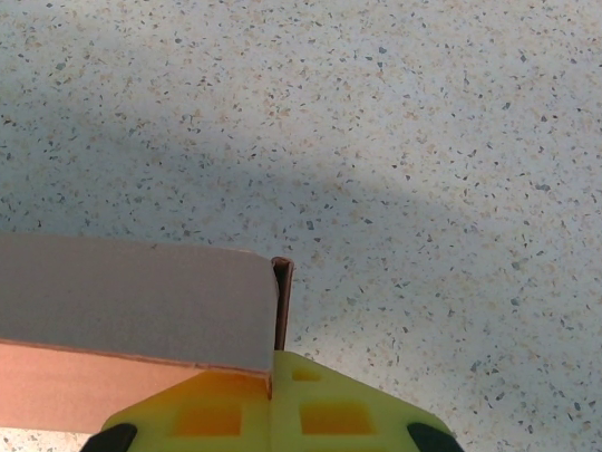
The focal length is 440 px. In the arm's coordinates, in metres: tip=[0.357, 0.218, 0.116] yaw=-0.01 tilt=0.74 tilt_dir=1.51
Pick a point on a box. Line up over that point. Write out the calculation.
Box: pixel (35, 332)
Going straight down, the gripper lands at: (258, 357)
Gap right in the picture ≈ -0.044 m
Gap up in the picture ≈ 0.010 m
Picture right, in the arm's axes = (cos(yaw), sin(yaw)) = (cos(-0.01), sin(-0.01)) = (1.000, -0.010)
Picture up, in the arm's axes = (-sin(yaw), cos(yaw)) = (0.010, 1.000)
Move = gap right × picture right + gap up × picture up = -0.044 × (1.000, -0.010) + 0.010 × (0.010, 1.000) = (-0.044, 0.010) m
Goal = tip + move = (0.357, 0.218) + (-0.044, 0.010) = (0.313, 0.228) m
Distance to move = √((-0.044)² + 0.010²) = 0.045 m
Lined up before the move (within 0.02 m)? 0.045 ≥ 0.02, so no
